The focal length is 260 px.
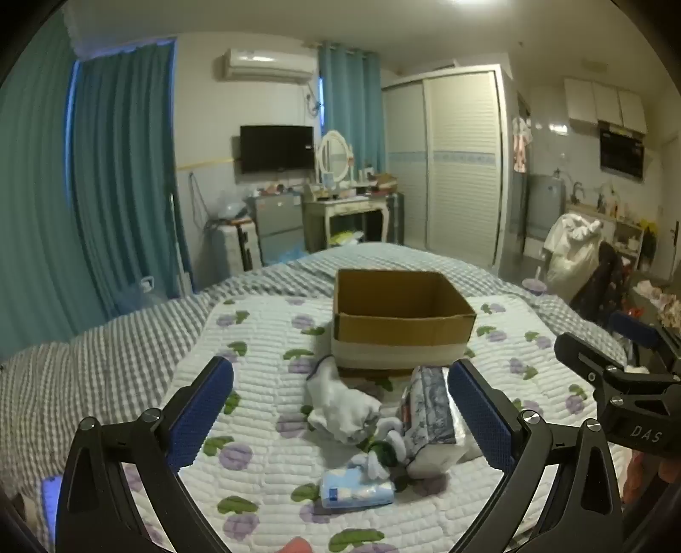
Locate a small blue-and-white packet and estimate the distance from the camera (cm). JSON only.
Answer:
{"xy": [356, 491], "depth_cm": 20.4}

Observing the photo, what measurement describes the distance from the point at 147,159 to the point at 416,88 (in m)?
2.703

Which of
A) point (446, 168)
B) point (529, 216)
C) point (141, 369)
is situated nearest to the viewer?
point (141, 369)

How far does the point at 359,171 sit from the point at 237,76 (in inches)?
64.33

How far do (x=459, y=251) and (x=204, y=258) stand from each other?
243.5 centimetres

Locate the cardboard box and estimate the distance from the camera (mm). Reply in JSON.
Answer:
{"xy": [400, 323], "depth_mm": 350}

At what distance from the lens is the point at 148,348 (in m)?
0.405

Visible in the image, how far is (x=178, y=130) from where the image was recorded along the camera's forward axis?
1572 mm

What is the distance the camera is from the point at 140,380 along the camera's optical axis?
13.30 inches

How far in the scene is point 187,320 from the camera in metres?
0.504

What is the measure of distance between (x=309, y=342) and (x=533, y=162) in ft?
12.596

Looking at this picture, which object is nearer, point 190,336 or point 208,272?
point 190,336

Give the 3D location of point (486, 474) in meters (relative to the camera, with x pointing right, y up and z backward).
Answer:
(0.163, -0.207, -0.196)

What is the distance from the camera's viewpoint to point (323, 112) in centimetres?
226.1

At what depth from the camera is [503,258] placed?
7.168 feet

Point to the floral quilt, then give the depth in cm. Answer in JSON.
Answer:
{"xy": [264, 340], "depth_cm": 46.2}

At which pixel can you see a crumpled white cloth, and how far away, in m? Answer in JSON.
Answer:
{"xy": [341, 404], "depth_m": 0.292}

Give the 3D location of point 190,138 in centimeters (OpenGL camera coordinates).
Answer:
(-120.3, 121.0, -165.8)

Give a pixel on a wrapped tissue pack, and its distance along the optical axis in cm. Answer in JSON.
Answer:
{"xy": [430, 404], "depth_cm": 24.4}

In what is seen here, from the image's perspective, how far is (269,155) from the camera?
206.0 centimetres

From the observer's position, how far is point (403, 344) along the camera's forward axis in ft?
1.189
